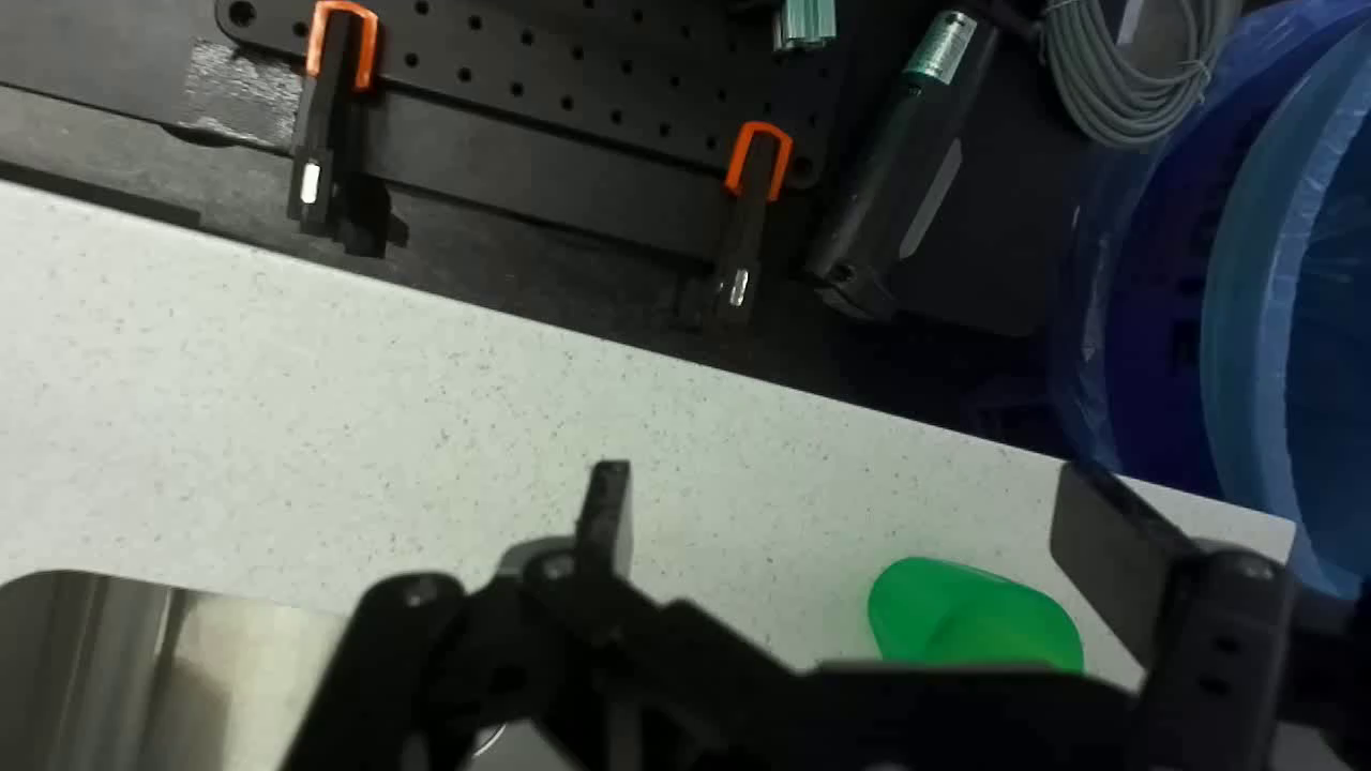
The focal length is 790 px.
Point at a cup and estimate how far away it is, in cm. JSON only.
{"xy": [964, 613], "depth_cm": 31.9}
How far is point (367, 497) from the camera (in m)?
0.358
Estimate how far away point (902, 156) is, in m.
0.408
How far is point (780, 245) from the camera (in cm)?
44.6
